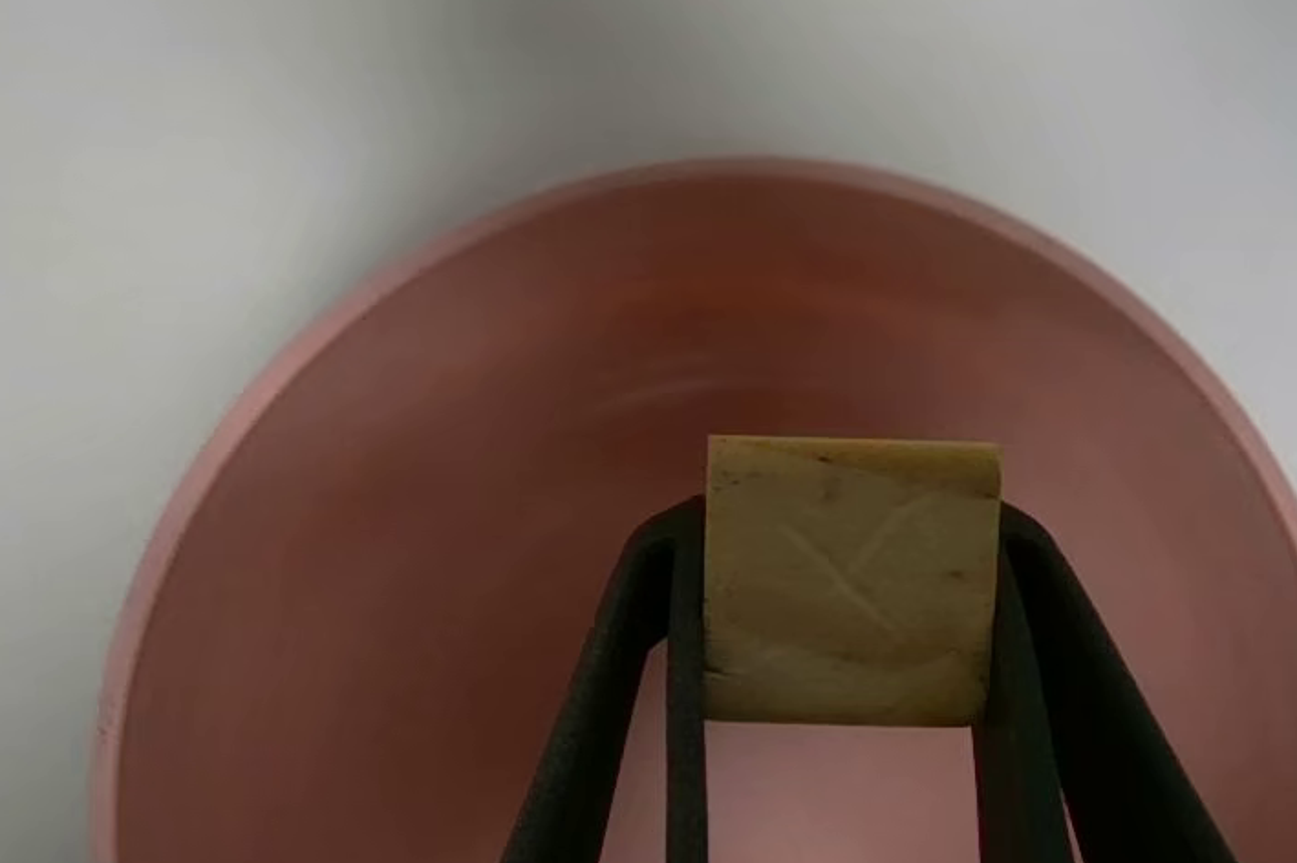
<question>How wide is the small light-tan wooden cube near <849, 585>, for grasping purposes? A rough figure will do. Reply in plain English.</question>
<answer>It measures about 3cm.</answer>
<question>What's farther from the viewpoint: the small light-tan wooden cube near <849, 585> or the large round matte pink bowl near <366, 657>? Reply in plain English.</question>
<answer>the large round matte pink bowl</answer>
<question>In three-dimensional space, how far apart are the large round matte pink bowl near <366, 657> and the small light-tan wooden cube near <849, 585>? A rough figure will do. Reply in plain English.</question>
<answer>roughly 10cm</answer>
